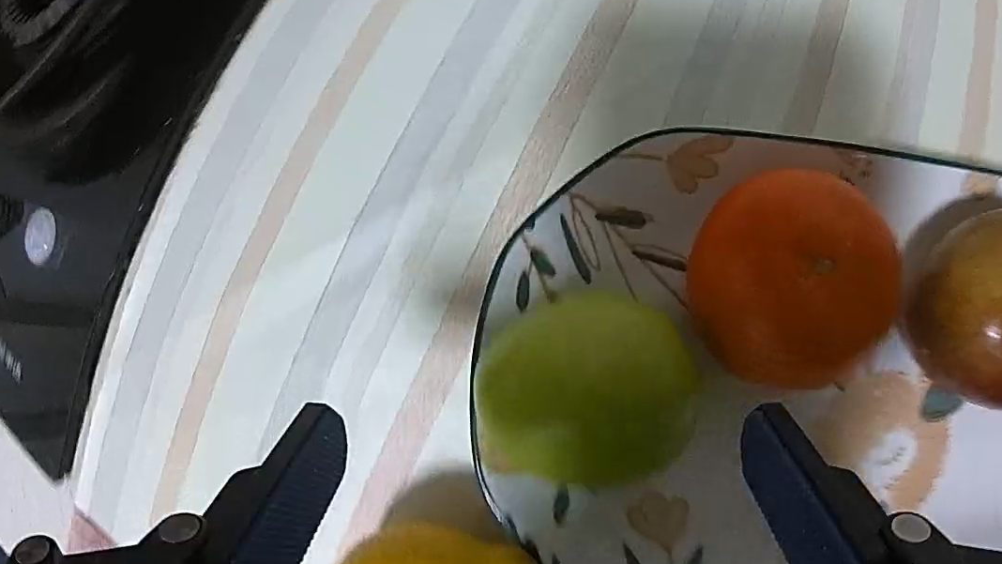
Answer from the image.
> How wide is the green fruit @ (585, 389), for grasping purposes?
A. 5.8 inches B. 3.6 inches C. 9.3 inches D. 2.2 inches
D
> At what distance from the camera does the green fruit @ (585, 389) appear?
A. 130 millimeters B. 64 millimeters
A
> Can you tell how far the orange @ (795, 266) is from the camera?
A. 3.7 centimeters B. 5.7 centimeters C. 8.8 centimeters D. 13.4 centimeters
D
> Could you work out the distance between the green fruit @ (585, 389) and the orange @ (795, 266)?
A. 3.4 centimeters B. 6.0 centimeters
B
